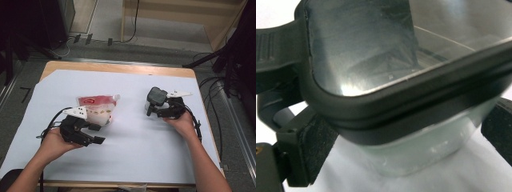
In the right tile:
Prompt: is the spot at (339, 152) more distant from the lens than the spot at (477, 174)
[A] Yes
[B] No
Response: A

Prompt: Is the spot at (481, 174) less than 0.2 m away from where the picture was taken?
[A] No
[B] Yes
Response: B

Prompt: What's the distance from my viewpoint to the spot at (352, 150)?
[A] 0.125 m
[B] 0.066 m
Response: A

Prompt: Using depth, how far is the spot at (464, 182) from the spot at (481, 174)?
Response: 0.012 m.

